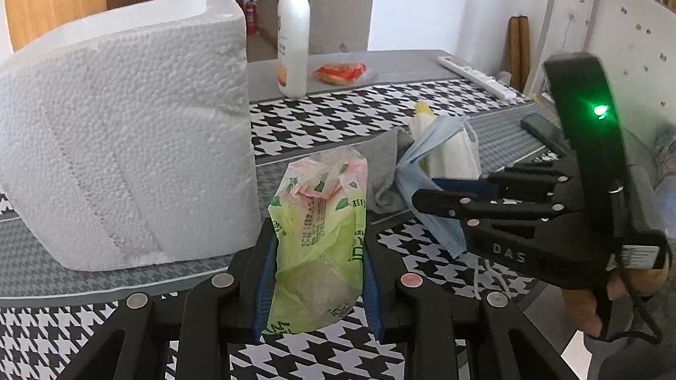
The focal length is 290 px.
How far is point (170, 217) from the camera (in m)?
0.156
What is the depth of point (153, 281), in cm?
17.0
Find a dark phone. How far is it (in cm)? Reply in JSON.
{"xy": [547, 131], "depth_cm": 35.6}
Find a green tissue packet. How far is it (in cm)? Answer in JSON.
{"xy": [320, 237], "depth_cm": 9.9}
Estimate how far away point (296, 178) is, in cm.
12.8
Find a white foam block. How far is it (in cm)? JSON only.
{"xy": [120, 143], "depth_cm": 11.9}
